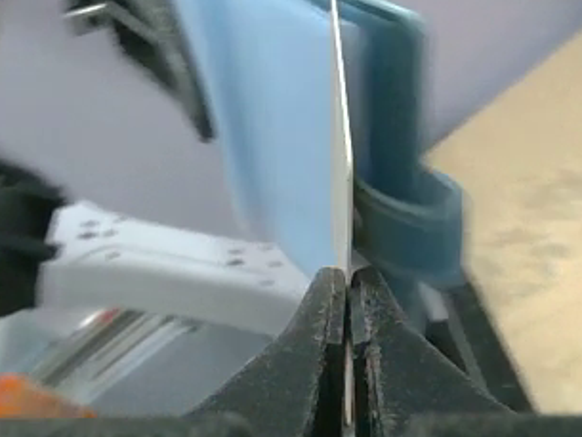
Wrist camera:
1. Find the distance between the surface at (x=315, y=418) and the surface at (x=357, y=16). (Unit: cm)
Around 8.9 cm
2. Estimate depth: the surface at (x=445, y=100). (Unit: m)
Around 0.825 m
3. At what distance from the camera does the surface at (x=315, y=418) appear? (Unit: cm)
Around 7.5 cm
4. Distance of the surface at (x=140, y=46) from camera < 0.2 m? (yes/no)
No
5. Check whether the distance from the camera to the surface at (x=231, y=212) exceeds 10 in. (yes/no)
Yes
